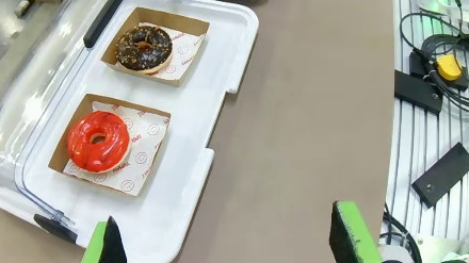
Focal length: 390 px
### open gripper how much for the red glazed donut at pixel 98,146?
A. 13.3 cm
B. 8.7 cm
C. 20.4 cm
B.

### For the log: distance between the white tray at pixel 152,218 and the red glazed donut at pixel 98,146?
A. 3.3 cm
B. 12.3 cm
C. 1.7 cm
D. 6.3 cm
B.

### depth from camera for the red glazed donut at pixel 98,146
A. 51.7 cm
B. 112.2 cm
A.

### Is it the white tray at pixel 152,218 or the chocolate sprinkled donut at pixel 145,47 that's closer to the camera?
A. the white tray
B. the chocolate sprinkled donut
A.

